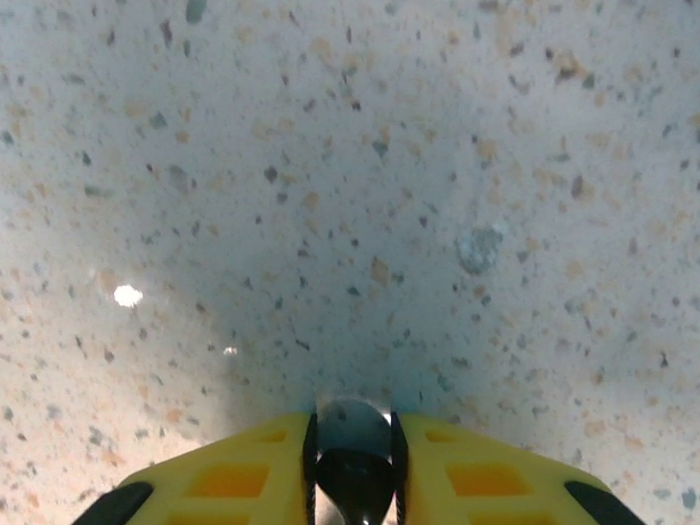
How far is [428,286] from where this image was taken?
0.084m

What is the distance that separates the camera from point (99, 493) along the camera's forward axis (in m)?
0.101

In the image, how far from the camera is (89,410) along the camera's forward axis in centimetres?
9.5

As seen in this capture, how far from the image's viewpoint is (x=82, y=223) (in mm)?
84

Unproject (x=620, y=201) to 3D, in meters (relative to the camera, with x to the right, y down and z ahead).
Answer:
(0.048, -0.011, 0.078)

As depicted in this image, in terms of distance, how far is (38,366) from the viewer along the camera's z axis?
0.093 m

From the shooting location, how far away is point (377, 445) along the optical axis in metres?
0.093

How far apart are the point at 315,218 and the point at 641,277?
61mm

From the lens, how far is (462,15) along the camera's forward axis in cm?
7.2

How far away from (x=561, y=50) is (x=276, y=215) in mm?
55

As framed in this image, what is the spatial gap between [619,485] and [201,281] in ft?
0.319

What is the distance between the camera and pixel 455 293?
0.084 meters

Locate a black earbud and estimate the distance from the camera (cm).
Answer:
(352, 476), 8.4 cm

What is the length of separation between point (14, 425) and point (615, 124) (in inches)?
5.32

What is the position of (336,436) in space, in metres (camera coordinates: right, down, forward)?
(-0.003, 0.037, 0.093)
